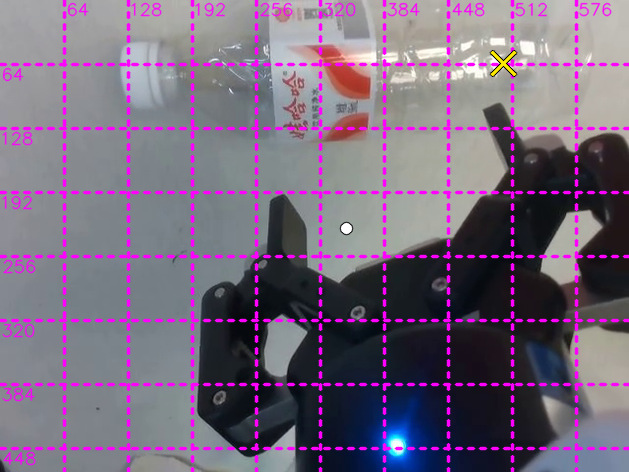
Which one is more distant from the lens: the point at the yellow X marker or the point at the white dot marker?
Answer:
The point at the white dot marker.
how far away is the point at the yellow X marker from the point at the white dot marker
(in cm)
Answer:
Around 16.9 centimetres.
